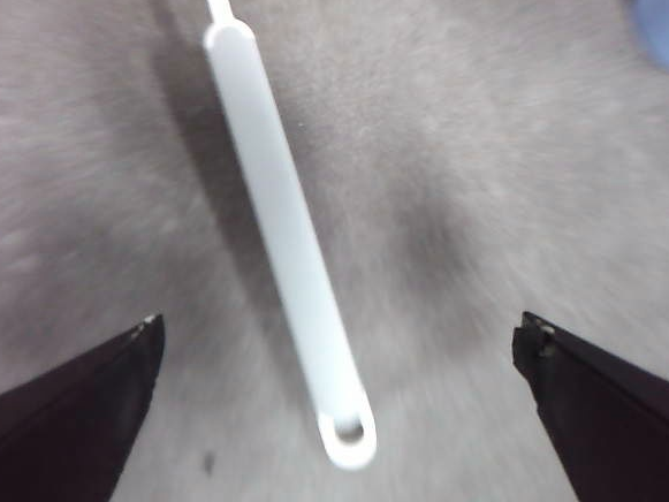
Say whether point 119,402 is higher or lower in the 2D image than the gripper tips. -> In the 2D image, point 119,402 appears lower than the gripper tips.
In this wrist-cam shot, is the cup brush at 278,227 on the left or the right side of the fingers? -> Left for the cup brush at 278,227.
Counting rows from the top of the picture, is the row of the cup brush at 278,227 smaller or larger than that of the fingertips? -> The row number is smaller for the cup brush at 278,227.
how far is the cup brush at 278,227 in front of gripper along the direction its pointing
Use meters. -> Close to 0.067 m.
